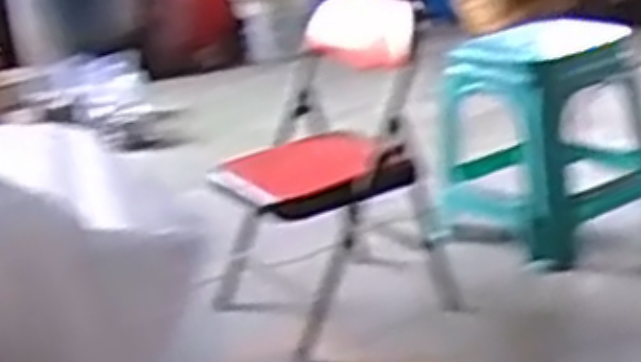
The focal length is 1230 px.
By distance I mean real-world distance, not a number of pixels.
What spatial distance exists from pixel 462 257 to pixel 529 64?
390 mm

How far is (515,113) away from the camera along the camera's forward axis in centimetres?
232.2

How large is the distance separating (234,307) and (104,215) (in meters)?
0.690

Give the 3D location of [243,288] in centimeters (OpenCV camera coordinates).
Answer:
(-14.2, 20.1, 232.4)

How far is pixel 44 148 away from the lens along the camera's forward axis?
1642 mm

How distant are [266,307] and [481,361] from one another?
0.430m

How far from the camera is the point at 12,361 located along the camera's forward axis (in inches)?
66.93

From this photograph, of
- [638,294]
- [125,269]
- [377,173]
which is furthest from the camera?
[638,294]

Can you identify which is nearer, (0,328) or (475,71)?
(0,328)

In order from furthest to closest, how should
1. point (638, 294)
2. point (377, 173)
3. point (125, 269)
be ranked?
point (638, 294), point (377, 173), point (125, 269)

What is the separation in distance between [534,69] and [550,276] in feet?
1.290

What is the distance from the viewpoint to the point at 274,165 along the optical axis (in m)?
2.149

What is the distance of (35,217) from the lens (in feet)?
5.238

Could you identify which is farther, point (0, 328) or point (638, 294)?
point (638, 294)

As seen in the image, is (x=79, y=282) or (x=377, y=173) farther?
(x=377, y=173)

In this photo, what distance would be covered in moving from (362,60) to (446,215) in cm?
47.9

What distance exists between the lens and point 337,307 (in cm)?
216.9

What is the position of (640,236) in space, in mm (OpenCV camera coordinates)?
(636, 110, 2407)

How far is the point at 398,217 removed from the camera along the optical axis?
2257 mm

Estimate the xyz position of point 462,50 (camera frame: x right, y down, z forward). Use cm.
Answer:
(28.5, -26.2, 245.9)

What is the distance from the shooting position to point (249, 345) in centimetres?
216.2

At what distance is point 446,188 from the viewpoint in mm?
2522

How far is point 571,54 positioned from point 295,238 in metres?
0.639
